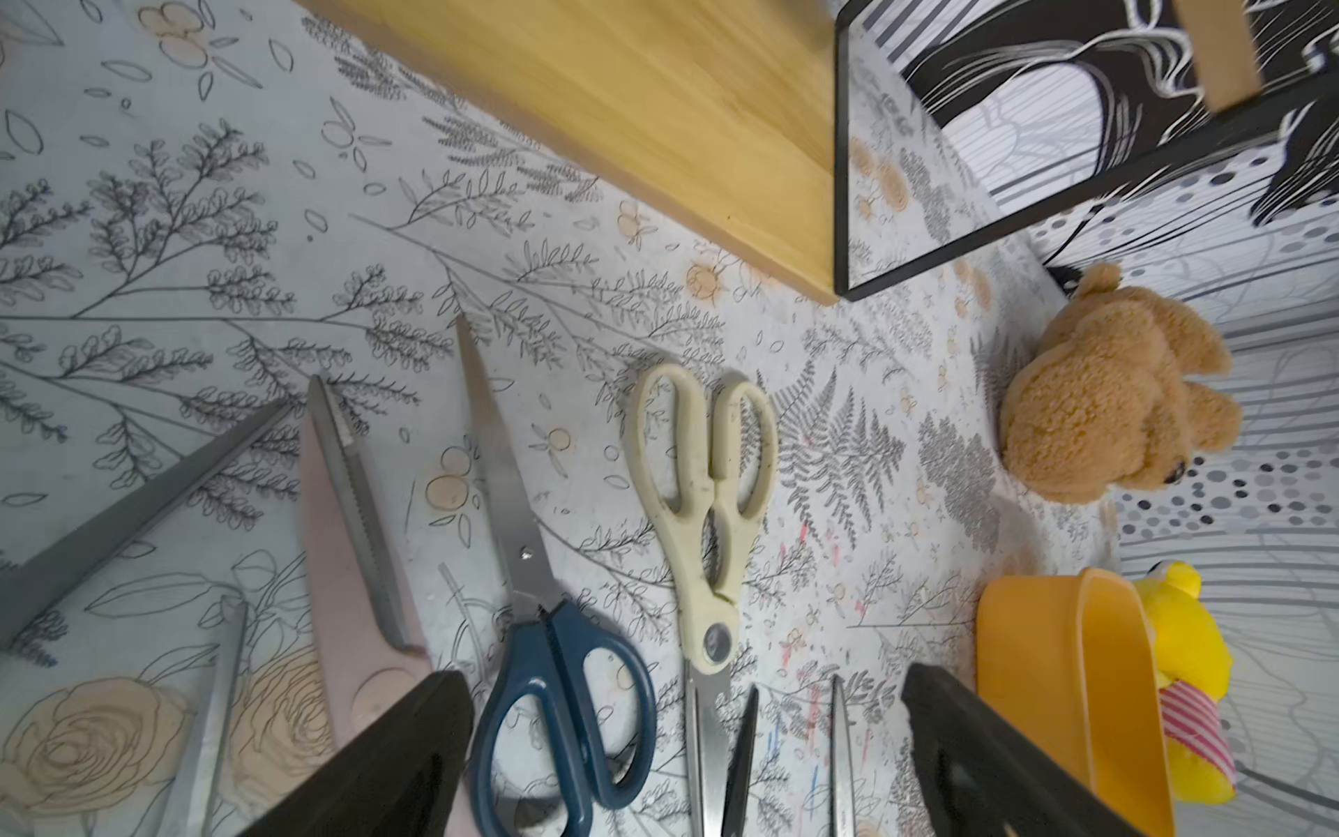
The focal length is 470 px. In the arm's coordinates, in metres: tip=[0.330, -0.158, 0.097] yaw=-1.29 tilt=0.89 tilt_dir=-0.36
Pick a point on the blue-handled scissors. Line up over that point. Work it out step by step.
Blue-handled scissors: at (551, 637)
Going straight down, the gripper lands at: (538, 625)
Gap right in the image ~ 0.006 m
Gap up in the image ~ -0.005 m
Image right, in the arm's axes = (cos(yaw), sin(yaw)) = (cos(-1.29), sin(-1.29)) = (0.277, -0.961)
Image up, in the arm's axes = (-sin(yaw), cos(yaw)) = (0.961, 0.277)
Move = gap right * image right + gap up * image up = 0.006 * (0.277, -0.961) + (-0.005) * (0.961, 0.277) = (-0.003, -0.007) m
New position = tip + move = (0.330, -0.158) + (-0.003, -0.007) = (0.327, -0.165) m
Length of the move = sqrt((-0.003)**2 + (-0.007)**2) = 0.008 m
Lined up to begin with (within 0.02 m)? 0.008 < 0.02, so yes
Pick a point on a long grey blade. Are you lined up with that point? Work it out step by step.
Long grey blade: at (337, 440)
Going straight down, the gripper lands at: (538, 625)
Gap right in the image ~ -0.061 m
Gap up in the image ~ 0.053 m
Image right, in the arm's axes = (cos(yaw), sin(yaw)) = (cos(-1.29), sin(-1.29)) = (0.277, -0.961)
Image up, in the arm's axes = (-sin(yaw), cos(yaw)) = (0.961, 0.277)
Move = gap right * image right + gap up * image up = -0.061 * (0.277, -0.961) + 0.053 * (0.961, 0.277) = (0.034, 0.073) m
New position = tip + move = (0.330, -0.158) + (0.034, 0.073) = (0.364, -0.085) m
Length of the move = sqrt(0.034**2 + 0.073**2) = 0.081 m
Lined up (within 0.02 m)? 0.081 >= 0.02, so no
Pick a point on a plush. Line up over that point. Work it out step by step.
Plush: at (1104, 413)
Going straight down, the gripper lands at: (538, 625)
Gap right in the image ~ 0.385 m
Gap up in the image ~ 0.103 m
Image right, in the arm's axes = (cos(yaw), sin(yaw)) = (cos(-1.29), sin(-1.29)) = (0.277, -0.961)
Image up, in the arm's axes = (-sin(yaw), cos(yaw)) = (0.961, 0.277)
Move = gap right * image right + gap up * image up = 0.385 * (0.277, -0.961) + 0.103 * (0.961, 0.277) = (0.206, -0.341) m
New position = tip + move = (0.330, -0.158) + (0.206, -0.341) = (0.536, -0.499) m
Length of the move = sqrt(0.206**2 + (-0.341)**2) = 0.398 m
Lined up to begin with (within 0.02 m)? 0.398 >= 0.02, so no
